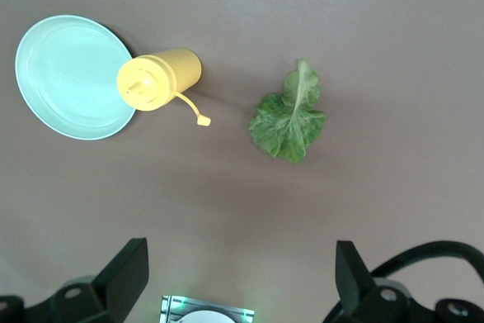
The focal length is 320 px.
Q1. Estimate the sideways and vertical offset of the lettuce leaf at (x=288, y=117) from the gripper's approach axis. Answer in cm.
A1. The gripper should go 5.2 centimeters right and 4.0 centimeters up.

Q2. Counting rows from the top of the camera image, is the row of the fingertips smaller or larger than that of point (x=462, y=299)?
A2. The row number is smaller for the fingertips.

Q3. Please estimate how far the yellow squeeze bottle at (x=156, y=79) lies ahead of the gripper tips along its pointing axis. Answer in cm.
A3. 20.7 centimeters from the fingertips.

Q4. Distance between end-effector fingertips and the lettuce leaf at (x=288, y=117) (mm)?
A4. approx 369 millimeters

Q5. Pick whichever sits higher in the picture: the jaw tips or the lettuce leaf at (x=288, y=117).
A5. The lettuce leaf at (x=288, y=117) is higher in the picture.

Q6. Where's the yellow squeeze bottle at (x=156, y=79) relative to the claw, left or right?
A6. I'd say left.

